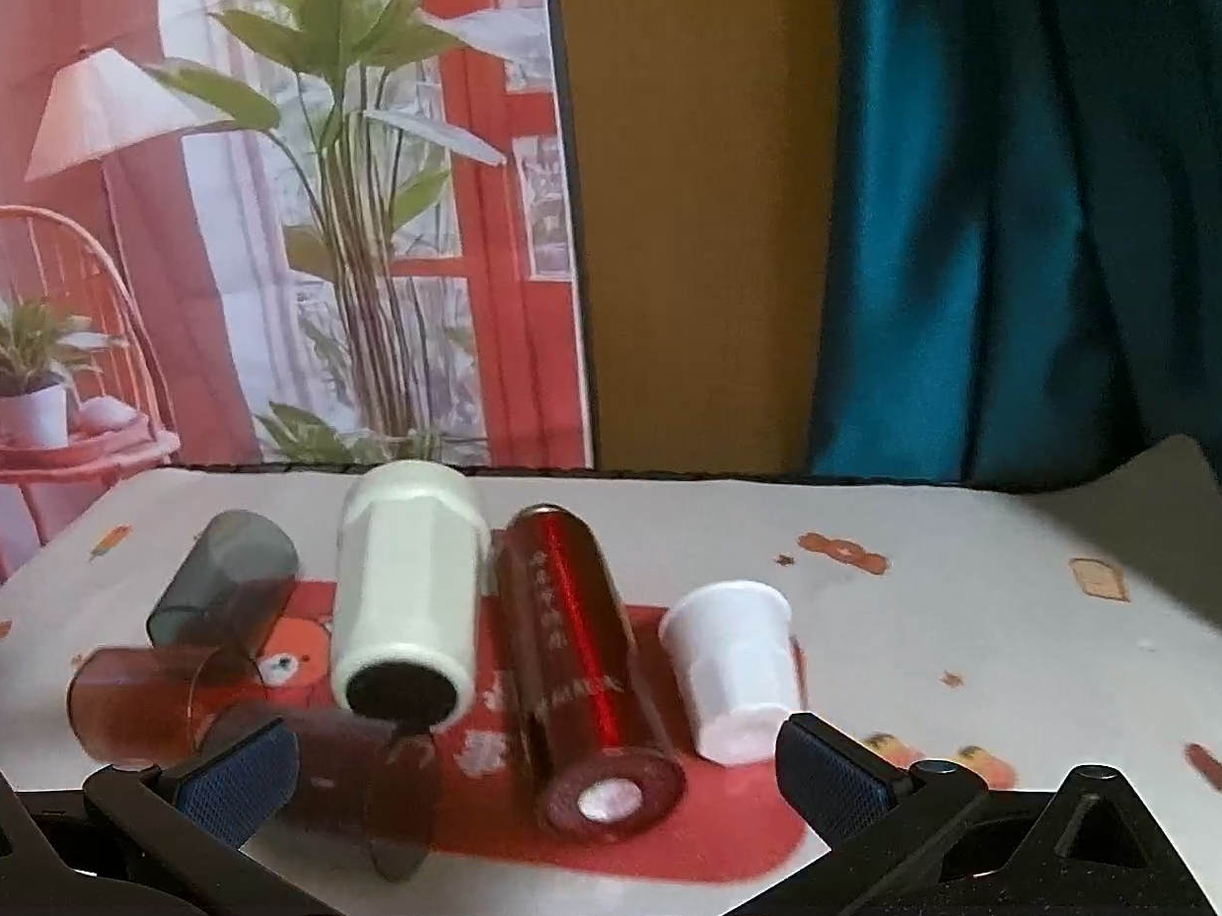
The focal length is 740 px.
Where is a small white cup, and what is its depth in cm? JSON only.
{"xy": [735, 671], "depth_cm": 30.9}
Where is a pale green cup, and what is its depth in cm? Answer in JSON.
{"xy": [404, 593], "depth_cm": 34.6}
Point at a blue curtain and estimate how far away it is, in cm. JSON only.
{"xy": [1085, 154], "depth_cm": 28.0}
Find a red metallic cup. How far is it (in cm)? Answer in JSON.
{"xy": [577, 681], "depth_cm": 30.4}
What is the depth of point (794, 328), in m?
0.518
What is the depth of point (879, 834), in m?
0.072
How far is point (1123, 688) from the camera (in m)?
0.311
